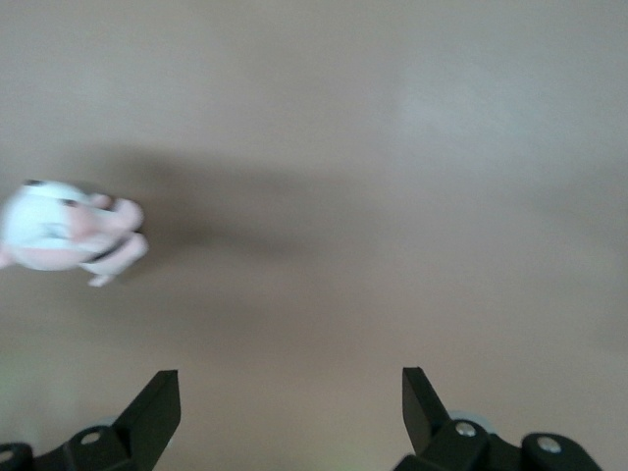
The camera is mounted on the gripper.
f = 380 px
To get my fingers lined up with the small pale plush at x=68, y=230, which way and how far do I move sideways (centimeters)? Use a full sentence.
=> The arm's lateral step to align the jaws with the small pale plush at x=68, y=230 is 29 centimeters to the left.
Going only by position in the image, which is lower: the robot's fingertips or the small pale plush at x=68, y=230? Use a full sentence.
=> The robot's fingertips are lower in the image.
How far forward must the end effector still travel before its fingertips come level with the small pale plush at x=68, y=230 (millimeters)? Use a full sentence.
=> Only counting the approach direction, the small pale plush at x=68, y=230 is forward of the fingertip plane by 303 millimeters.
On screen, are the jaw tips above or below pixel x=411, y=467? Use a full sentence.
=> The jaw tips appear above pixel x=411, y=467 in the 2D image.
